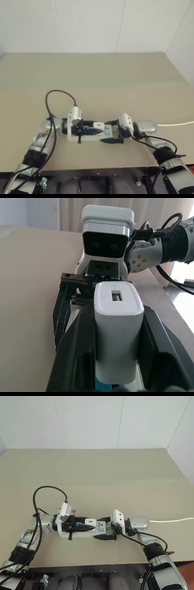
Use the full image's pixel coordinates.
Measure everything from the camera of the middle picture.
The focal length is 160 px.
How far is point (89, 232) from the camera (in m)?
0.136
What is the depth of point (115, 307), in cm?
7.2
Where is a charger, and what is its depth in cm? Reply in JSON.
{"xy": [117, 335], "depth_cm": 7.1}
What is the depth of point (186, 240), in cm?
23.2
